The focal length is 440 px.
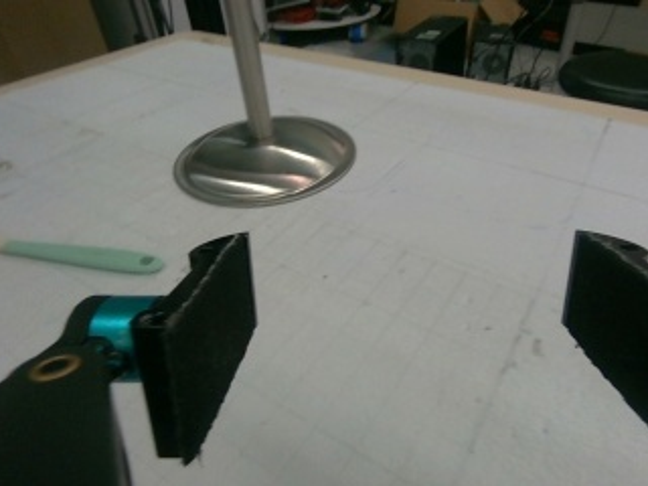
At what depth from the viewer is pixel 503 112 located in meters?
0.409

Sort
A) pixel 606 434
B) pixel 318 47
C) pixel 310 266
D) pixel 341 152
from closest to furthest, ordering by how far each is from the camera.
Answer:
pixel 606 434, pixel 310 266, pixel 341 152, pixel 318 47

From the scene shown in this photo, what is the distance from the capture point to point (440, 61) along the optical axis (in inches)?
67.47

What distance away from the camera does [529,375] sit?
194 millimetres

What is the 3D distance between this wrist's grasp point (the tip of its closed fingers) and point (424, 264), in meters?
0.151

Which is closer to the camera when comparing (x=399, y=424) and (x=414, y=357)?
(x=399, y=424)

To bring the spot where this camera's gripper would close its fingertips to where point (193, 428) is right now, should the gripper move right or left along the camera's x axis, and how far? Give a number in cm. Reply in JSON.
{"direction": "left", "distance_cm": 4.0}

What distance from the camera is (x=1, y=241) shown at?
30.7 cm

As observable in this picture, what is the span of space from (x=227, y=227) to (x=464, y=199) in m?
0.164

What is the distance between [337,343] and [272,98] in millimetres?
330

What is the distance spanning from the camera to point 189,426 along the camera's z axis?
72 millimetres

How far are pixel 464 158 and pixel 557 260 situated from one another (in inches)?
5.04

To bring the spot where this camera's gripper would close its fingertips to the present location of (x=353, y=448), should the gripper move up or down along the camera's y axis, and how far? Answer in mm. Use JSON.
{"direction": "down", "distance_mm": 77}

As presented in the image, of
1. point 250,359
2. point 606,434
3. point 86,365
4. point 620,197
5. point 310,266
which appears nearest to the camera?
point 86,365

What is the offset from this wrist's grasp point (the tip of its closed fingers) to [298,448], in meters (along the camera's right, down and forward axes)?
(-0.029, 0.077, 0.069)

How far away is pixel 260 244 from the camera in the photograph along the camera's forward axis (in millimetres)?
283

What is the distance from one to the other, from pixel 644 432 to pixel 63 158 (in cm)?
44.6

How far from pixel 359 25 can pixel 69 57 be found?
1818 mm

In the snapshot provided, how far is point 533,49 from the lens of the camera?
2.105m

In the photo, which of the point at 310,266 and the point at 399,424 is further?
the point at 310,266

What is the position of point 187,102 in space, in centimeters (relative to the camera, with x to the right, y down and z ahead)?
(-14.3, -14.9, 47.9)

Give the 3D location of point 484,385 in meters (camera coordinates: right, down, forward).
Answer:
(0.073, 0.064, 0.192)

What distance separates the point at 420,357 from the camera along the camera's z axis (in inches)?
8.17

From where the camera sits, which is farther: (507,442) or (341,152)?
(341,152)

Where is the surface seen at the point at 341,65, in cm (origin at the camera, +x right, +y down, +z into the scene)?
(2.2, -21.7, 53.9)

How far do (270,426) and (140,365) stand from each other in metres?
0.135

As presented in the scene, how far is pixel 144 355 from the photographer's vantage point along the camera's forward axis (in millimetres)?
68
